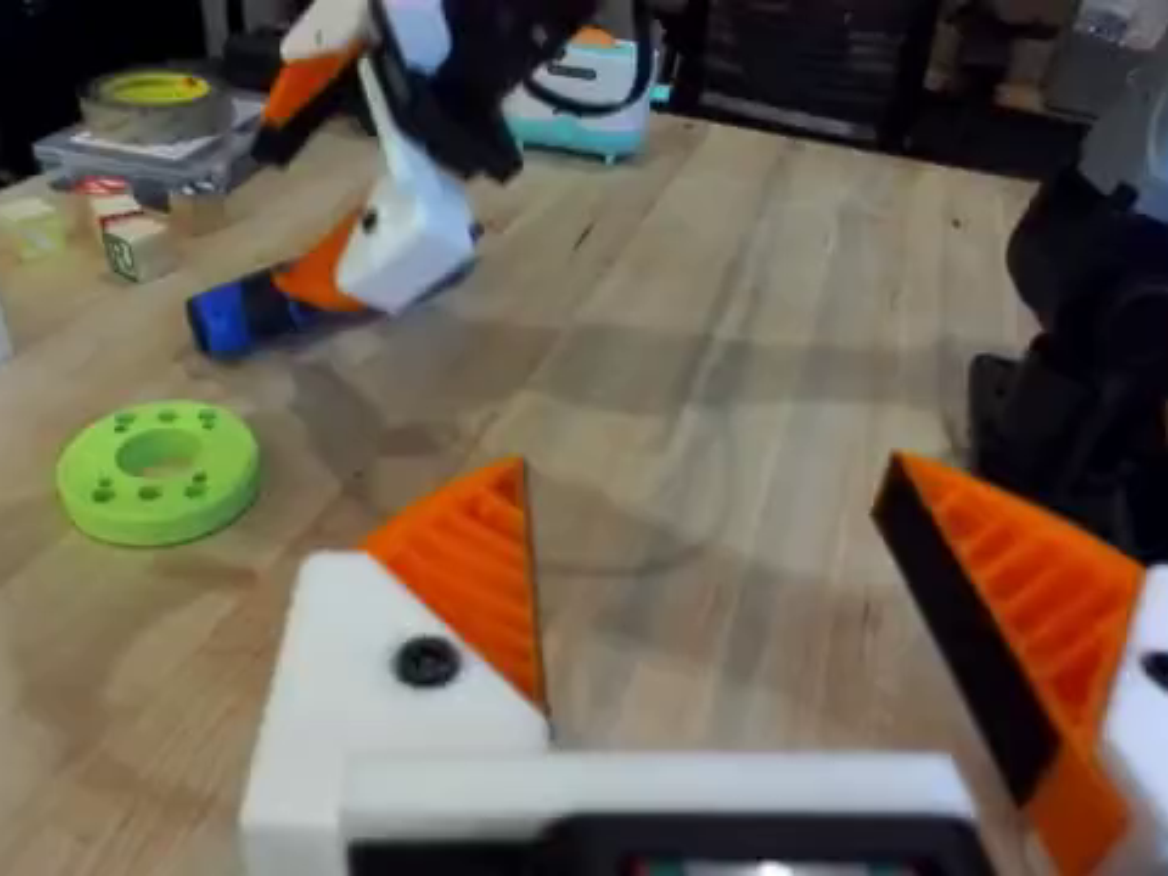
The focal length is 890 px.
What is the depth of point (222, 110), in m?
0.705
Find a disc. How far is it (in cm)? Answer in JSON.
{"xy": [161, 470], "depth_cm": 42.2}
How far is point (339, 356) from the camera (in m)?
0.519
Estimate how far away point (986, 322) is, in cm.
60.3
